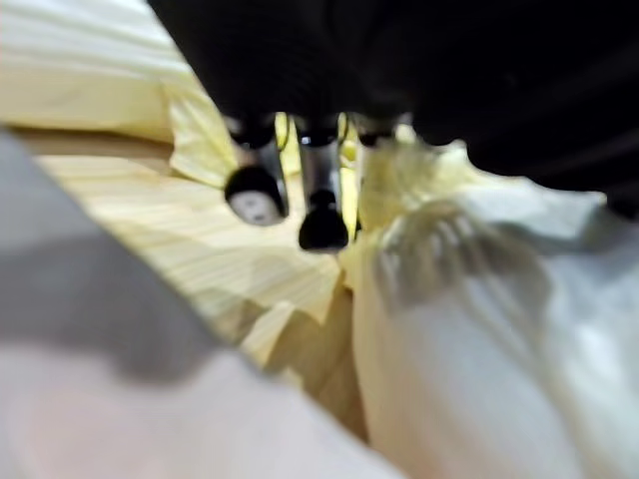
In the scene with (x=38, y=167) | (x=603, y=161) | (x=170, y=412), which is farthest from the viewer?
(x=38, y=167)

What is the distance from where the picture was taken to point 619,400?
7.9cm

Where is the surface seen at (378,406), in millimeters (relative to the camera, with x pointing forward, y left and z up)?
(115, -19, -60)

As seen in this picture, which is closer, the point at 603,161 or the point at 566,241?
the point at 603,161

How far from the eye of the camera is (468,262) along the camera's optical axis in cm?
11.4

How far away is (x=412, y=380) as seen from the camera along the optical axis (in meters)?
0.104

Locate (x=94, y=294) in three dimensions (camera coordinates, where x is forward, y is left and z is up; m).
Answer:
(0.112, 0.086, -0.017)

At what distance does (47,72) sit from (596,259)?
0.299 meters

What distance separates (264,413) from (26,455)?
6.2 centimetres

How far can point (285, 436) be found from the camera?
0.093 m

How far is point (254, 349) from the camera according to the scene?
163mm

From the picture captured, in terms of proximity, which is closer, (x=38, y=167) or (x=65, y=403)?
(x=65, y=403)

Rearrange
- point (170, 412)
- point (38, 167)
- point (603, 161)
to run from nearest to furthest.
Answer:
1. point (603, 161)
2. point (170, 412)
3. point (38, 167)

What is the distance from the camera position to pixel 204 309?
0.547ft

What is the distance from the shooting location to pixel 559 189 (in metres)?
0.074

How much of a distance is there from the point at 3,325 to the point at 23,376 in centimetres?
1.9

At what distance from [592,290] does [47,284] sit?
184 millimetres

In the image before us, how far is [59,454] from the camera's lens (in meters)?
0.080

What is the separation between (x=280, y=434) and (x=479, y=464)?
0.192 feet

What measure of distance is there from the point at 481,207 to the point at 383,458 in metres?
0.103

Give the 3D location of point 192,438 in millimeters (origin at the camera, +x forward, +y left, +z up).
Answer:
(86, 39, -54)

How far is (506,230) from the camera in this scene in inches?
4.48

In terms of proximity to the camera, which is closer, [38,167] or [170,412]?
[170,412]
